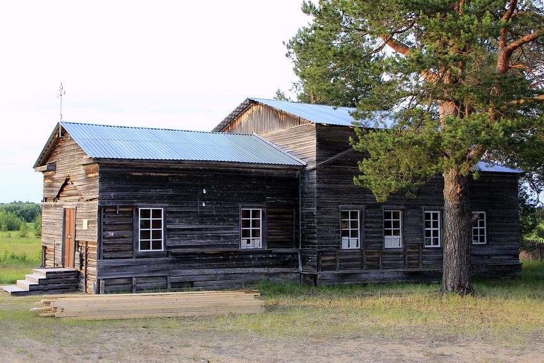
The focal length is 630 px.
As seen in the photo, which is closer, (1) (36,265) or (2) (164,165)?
(2) (164,165)

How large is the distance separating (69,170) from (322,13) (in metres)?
9.32

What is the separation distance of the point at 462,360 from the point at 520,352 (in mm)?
1278

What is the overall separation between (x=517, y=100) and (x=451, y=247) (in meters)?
4.54

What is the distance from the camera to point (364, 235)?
800 inches

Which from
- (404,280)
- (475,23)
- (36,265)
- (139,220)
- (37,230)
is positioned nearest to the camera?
(475,23)

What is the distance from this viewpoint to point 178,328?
1245 cm

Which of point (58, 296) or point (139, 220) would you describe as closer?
point (58, 296)

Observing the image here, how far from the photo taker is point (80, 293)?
17.7 m

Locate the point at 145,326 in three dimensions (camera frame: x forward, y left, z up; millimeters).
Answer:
(12538, 2522, -2891)

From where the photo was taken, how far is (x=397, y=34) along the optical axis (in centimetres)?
1658

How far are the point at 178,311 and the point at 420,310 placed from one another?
561cm

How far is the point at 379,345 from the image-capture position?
424 inches

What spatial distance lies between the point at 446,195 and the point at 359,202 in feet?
11.2

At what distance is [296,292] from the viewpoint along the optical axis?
721 inches

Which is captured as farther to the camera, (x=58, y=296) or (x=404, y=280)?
(x=404, y=280)

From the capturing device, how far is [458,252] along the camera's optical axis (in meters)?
17.2

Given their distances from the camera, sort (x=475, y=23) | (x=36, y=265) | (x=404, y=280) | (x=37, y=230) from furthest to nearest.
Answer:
(x=37, y=230), (x=36, y=265), (x=404, y=280), (x=475, y=23)

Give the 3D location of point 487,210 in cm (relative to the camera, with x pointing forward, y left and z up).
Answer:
(2325, -796, -107)

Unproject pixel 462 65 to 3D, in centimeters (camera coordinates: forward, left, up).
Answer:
(1469, -446, 272)

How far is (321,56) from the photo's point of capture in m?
15.5

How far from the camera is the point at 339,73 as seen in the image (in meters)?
17.1

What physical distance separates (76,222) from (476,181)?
1411 cm
